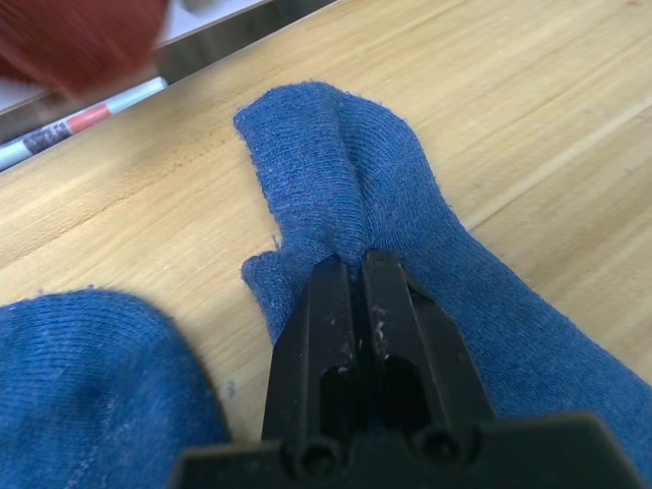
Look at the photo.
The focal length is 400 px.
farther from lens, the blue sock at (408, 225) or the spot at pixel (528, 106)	spot at pixel (528, 106)
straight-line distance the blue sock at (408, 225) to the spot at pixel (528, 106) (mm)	85
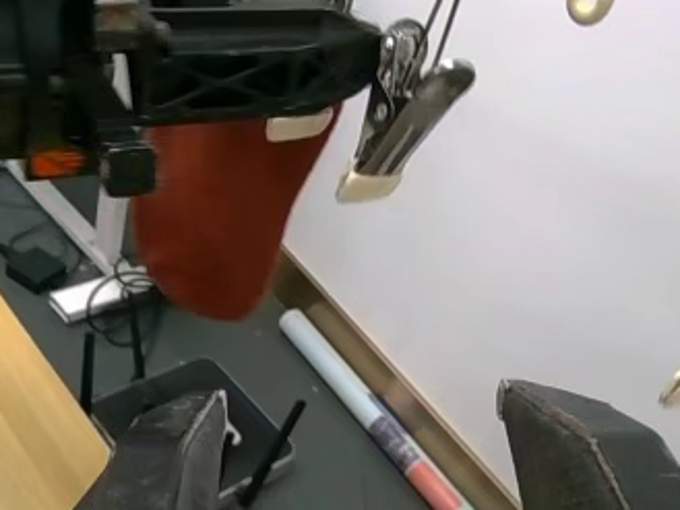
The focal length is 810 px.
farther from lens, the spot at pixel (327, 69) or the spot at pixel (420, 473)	spot at pixel (420, 473)
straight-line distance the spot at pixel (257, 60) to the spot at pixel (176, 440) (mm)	138
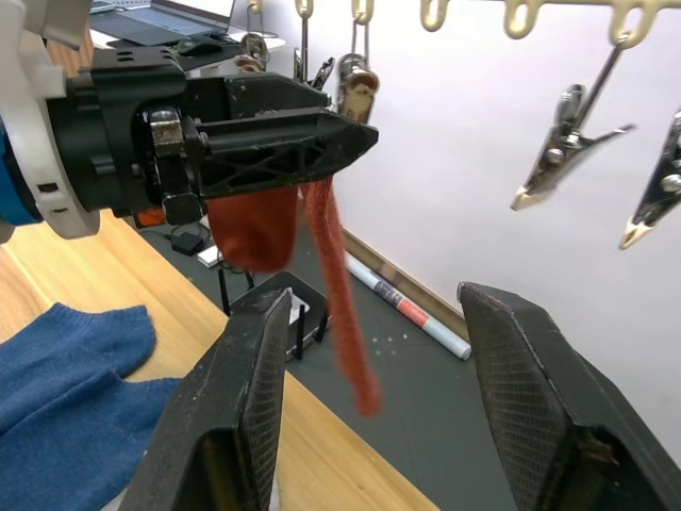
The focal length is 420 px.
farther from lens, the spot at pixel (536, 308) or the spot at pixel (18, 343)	spot at pixel (18, 343)
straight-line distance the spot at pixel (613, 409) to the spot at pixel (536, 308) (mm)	23
